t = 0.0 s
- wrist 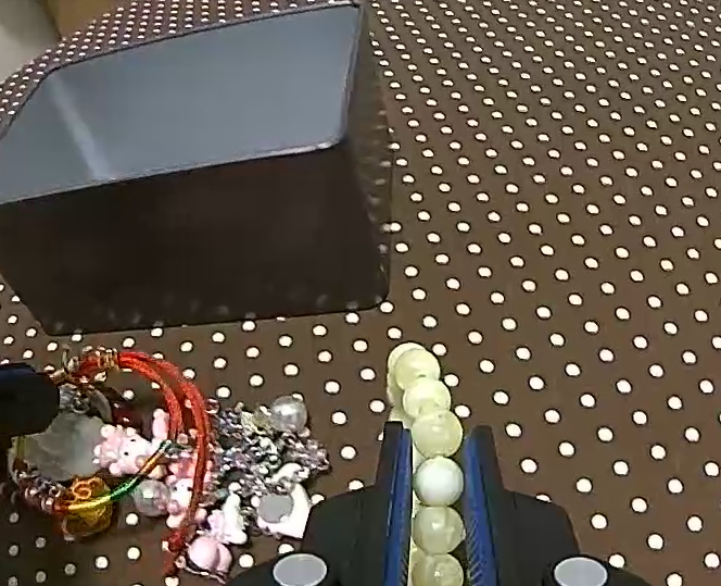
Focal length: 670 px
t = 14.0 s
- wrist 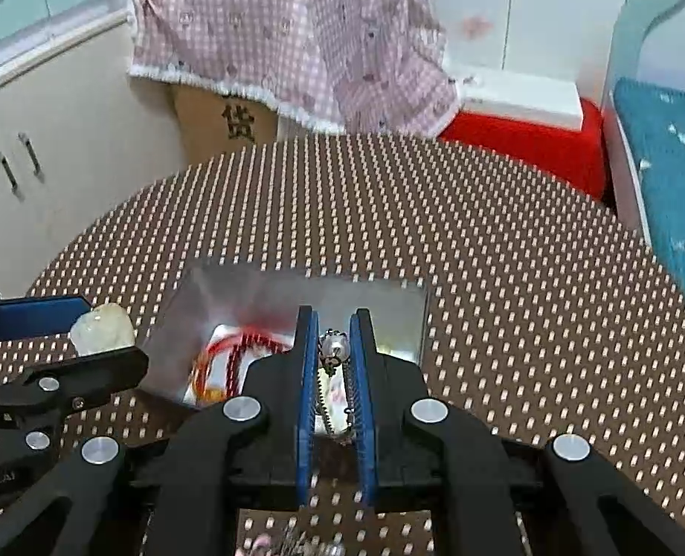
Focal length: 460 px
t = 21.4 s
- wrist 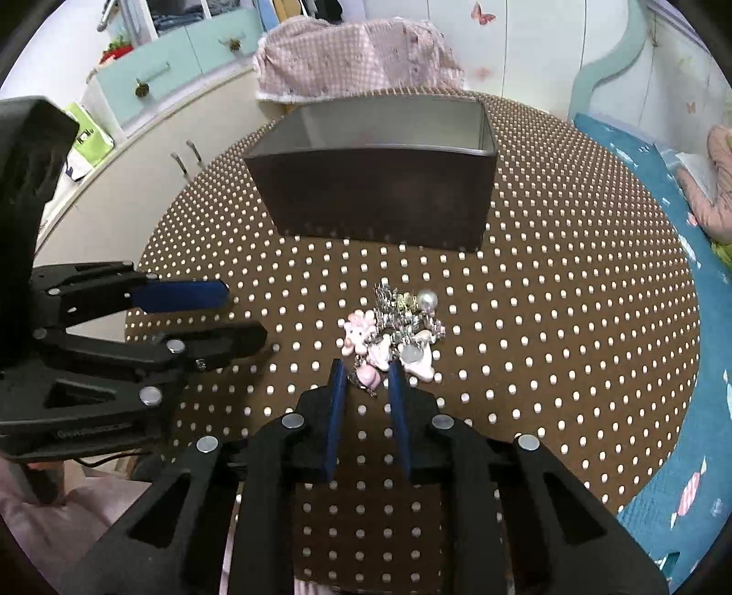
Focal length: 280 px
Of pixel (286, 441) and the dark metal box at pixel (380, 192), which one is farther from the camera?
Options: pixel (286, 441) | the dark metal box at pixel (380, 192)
the dark metal box at pixel (380, 192)
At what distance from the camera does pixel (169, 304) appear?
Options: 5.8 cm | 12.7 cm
12.7 cm
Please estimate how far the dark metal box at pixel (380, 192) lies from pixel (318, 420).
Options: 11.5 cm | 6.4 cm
11.5 cm
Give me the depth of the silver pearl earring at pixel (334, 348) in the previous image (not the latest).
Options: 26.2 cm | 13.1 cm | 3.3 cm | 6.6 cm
13.1 cm
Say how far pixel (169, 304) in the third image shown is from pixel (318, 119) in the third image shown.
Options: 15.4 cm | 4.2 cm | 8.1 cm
15.4 cm
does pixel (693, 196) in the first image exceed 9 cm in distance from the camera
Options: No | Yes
Yes
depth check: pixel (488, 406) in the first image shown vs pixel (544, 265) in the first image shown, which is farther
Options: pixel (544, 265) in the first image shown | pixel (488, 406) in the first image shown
pixel (544, 265) in the first image shown
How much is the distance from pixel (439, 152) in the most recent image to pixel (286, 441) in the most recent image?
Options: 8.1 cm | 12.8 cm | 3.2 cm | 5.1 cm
12.8 cm
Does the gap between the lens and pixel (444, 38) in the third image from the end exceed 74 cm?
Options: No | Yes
No
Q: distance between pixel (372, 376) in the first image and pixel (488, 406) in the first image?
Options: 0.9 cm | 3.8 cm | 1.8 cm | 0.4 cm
3.8 cm
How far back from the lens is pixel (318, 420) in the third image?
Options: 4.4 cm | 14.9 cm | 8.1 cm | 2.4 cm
8.1 cm
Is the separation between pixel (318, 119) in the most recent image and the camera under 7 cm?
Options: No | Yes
No
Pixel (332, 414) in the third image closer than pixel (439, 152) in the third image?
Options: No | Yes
Yes
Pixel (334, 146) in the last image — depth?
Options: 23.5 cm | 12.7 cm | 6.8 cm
12.7 cm
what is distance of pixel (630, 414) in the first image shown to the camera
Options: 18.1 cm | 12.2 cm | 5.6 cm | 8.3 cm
18.1 cm
